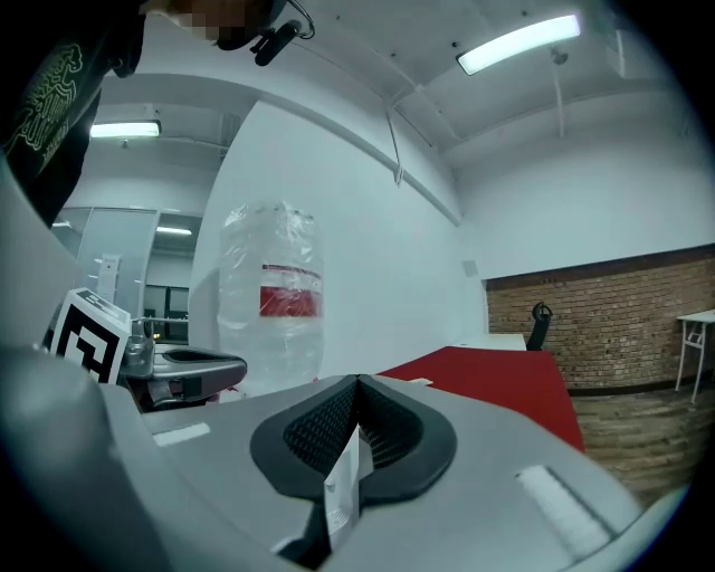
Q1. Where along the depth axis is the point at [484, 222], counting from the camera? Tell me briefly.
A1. 1.66 m or so.

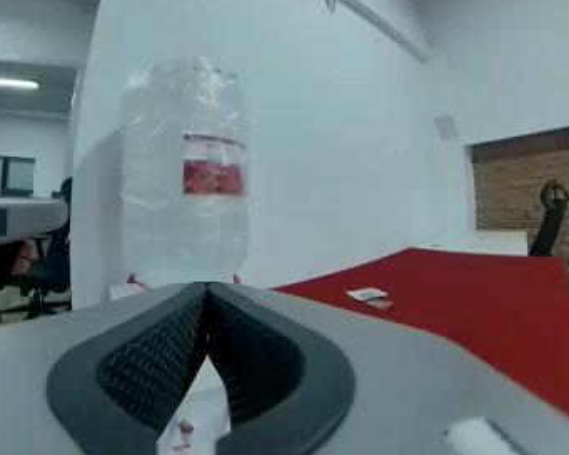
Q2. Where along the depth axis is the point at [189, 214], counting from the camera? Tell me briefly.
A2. 0.38 m or so.

